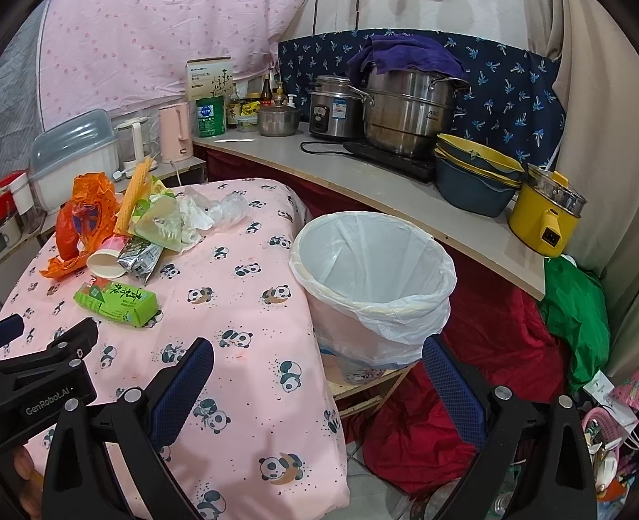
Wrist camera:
Q: How much distance lies between the white-lined bin at pixel 374,276 and pixel 362,229, point to point in centimeters?
A: 10.8 centimetres
Q: how far away is the curved counter at pixel 401,188 from the camera in this shot
[centimeters]
A: 57.1 centimetres
Q: How far from the curved counter at pixel 401,188 is pixel 349,153 in centimeters?
A: 26.4 centimetres
Q: Which one's further back, the white-lined bin at pixel 374,276 or pixel 396,447?
A: pixel 396,447
Q: How far does the camera sit from pixel 426,121 in centimeters?
A: 57.2 centimetres
